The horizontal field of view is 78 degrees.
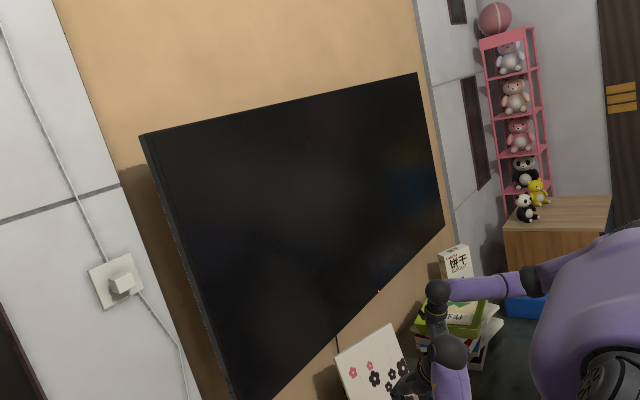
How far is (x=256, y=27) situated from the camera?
1139mm

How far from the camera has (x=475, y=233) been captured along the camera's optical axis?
234.8 cm

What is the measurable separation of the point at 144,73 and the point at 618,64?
245.0 cm

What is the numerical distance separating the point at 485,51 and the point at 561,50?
43.2cm

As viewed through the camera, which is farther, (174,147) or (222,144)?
(222,144)

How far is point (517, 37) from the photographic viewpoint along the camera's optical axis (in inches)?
86.60

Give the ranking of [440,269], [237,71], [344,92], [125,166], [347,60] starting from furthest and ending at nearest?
[440,269] > [347,60] > [344,92] > [237,71] > [125,166]

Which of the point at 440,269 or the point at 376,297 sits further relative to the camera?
the point at 440,269

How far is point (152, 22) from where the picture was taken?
0.903 metres

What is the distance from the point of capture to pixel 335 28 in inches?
56.04

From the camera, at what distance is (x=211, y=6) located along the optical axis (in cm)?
102.5

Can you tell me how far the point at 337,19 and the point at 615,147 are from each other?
190.6cm

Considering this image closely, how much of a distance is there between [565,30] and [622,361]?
7.726ft

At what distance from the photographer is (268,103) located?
45.79 inches

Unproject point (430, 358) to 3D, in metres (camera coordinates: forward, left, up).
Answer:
(0.732, -0.205, -0.293)

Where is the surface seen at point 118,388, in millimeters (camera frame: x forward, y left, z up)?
(796, 405, -379)

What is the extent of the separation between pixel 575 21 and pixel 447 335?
2.305 meters

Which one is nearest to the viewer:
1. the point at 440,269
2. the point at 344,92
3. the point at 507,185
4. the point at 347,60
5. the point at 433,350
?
the point at 433,350

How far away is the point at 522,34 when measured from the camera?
2181 millimetres

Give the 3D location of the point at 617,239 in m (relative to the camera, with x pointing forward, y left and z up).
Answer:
(0.802, -0.603, -0.080)

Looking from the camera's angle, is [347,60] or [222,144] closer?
[222,144]

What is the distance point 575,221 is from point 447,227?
59.8 centimetres

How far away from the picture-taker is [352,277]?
1198 mm
